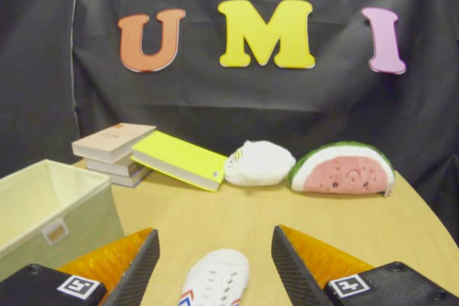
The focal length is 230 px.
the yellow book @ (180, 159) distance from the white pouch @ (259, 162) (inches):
8
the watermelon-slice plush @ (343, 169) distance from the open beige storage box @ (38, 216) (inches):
29
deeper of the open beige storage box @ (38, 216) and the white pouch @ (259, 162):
white pouch
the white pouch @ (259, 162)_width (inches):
8
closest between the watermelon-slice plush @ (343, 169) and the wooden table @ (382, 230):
wooden table
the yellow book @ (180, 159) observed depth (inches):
25
